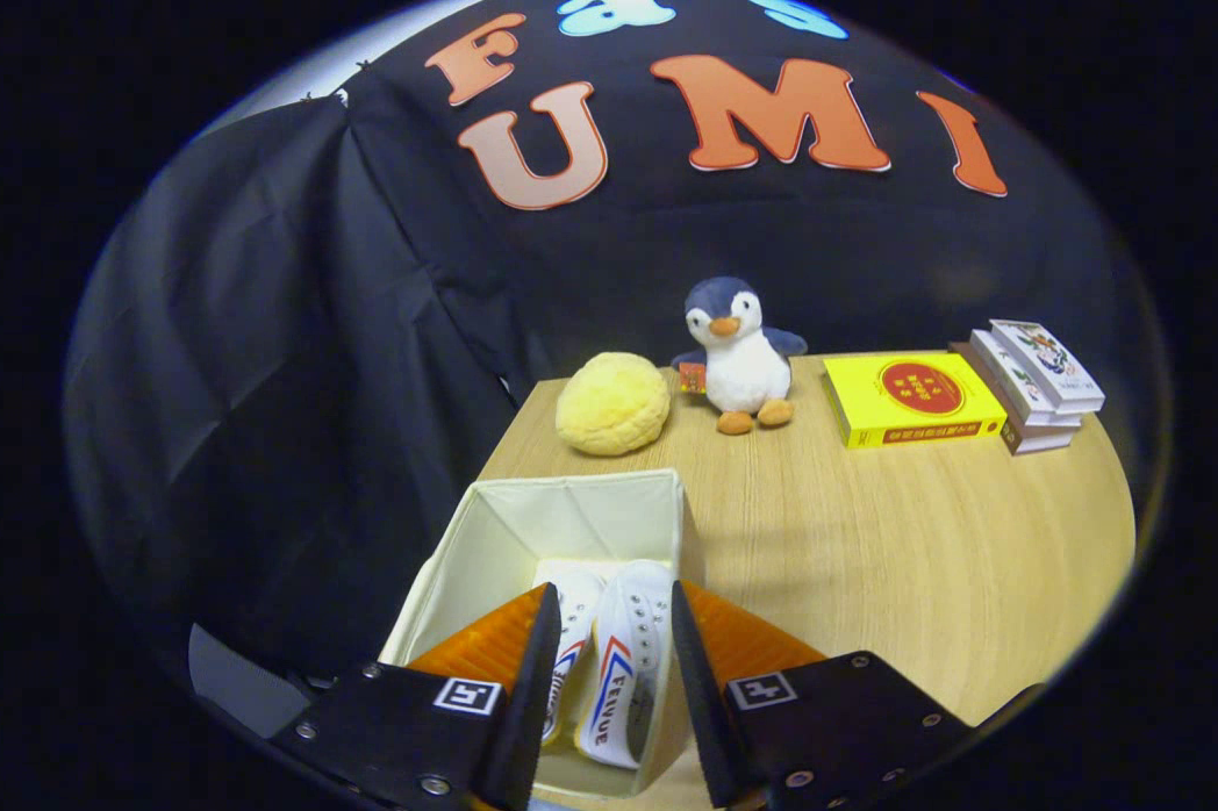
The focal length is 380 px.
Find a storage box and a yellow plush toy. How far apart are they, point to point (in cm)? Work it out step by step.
Storage box: pixel (601, 521), depth ≈ 33.2 cm
Yellow plush toy: pixel (616, 396), depth ≈ 49.4 cm
Gap across the image ≈ 14.5 cm
Depth gap = 49.4 − 33.2 = 16.2 cm
Straight-line distance = √(gap across the image² + depth gap²) = √(14.5² + 16.2²) = 21.7 cm
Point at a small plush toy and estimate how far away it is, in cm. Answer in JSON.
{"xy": [745, 350], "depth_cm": 47.0}
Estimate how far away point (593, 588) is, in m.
0.345
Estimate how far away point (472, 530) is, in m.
0.322
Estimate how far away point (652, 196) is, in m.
0.574
